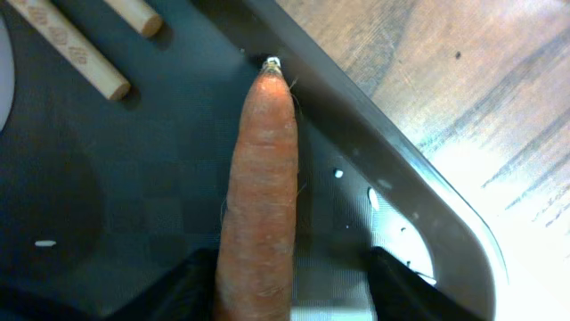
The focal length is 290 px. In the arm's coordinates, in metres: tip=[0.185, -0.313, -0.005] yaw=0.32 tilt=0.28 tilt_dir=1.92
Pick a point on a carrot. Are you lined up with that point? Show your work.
Carrot: pixel (254, 272)
Going straight down, the gripper lands at: (284, 263)
Gap right in the image ≈ -0.007 m
Gap up in the image ≈ 0.009 m (as if seen from straight overhead; perspective puts the point's pixel below the landing spot)
Image right, in the arm's axes = (cos(yaw), sin(yaw)) = (cos(0.32), sin(0.32)) = (0.949, 0.315)
Image up, in the arm's axes = (-sin(yaw), cos(yaw)) = (-0.315, 0.949)
Move = gap right · image right + gap up · image up = -0.007 · (0.949, 0.315) + 0.009 · (-0.315, 0.949) = (-0.009, 0.006) m
Target = tip + move = (0.185, -0.313) + (-0.009, 0.006) = (0.176, -0.307) m
Distance to move = √((-0.009)² + 0.006²) = 0.011 m
Lined up (within 0.02 m)? 0.011 < 0.02, so yes
